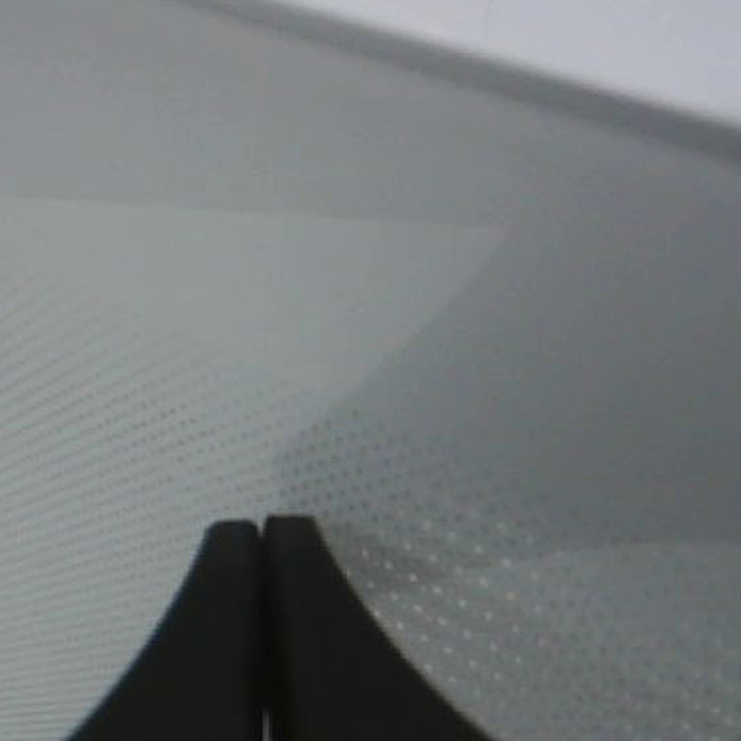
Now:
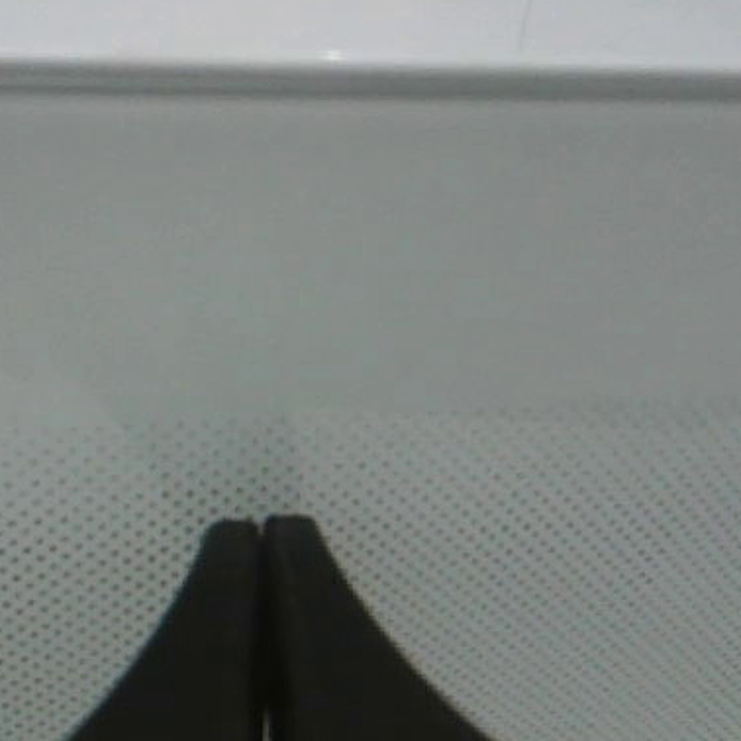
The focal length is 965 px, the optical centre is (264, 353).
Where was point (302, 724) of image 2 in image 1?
on the gripper
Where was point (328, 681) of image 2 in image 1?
on the gripper
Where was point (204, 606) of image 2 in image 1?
on the gripper
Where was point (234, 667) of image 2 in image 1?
on the gripper
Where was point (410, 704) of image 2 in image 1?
on the gripper
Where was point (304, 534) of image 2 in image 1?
on the gripper
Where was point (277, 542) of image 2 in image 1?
on the gripper
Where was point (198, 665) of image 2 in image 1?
on the gripper
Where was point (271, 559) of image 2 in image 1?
on the gripper
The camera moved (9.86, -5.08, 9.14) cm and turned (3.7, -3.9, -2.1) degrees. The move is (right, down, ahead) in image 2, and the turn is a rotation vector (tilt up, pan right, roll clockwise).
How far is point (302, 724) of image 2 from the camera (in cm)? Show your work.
In image 1: it moves with the camera, so can't triangulate
Depth ≈ 7.6 cm
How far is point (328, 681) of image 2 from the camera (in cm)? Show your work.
In image 1: it moves with the camera, so can't triangulate
Depth ≈ 8.2 cm
